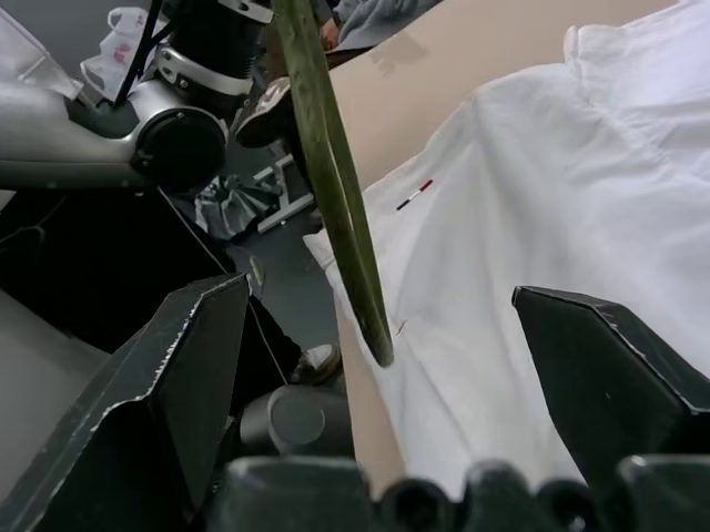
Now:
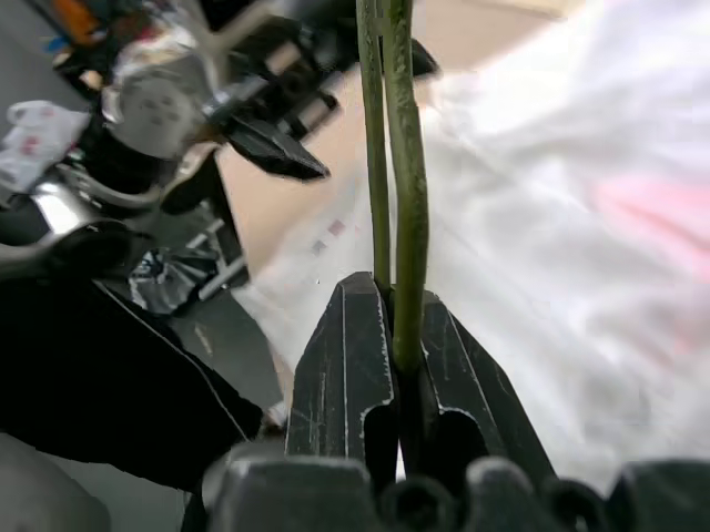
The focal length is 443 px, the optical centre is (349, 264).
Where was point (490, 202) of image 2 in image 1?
[621, 186]
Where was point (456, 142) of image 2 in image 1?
[587, 108]
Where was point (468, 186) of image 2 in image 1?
[595, 163]
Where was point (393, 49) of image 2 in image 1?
moved
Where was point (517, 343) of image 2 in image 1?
hidden
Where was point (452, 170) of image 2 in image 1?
[577, 140]
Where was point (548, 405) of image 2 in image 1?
hidden
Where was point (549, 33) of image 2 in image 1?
out of view
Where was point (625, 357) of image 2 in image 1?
out of view
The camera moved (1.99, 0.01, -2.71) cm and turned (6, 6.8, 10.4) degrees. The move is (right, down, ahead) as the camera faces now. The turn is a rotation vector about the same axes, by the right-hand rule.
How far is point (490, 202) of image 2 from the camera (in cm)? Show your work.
In image 1: (621, 186)
Lens distortion: small
With the camera's turn undone = (621, 186) rotated by (-6, -6.8, -10.4) degrees = (537, 197)
Shift in x = 537 - 490 = 47 px
Pixels from centre = 537 - 349 = 188 px
Depth = (focal length × move right - pixels from centre × move ahead) / shift = (443 × 1.99 - 188 × (-2.71)) / 47 = (881.57 - (-509.48)) / 47 = 1391.05 / 47 = 29.6 cm
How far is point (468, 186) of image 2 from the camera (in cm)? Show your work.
In image 1: (595, 163)
Lens distortion: small
With the camera's turn undone = (595, 163) rotated by (-6, -6.8, -10.4) degrees = (510, 180)
Shift in x = 510 - 468 = 42 px
Pixels from centre = 510 - 349 = 161 px
Depth = (focal length × move right - pixels from centre × move ahead) / shift = (443 × 1.99 - 161 × (-2.71)) / 42 = (881.57 - (-436.31)) / 42 = 1317.88 / 42 = 31.4 cm
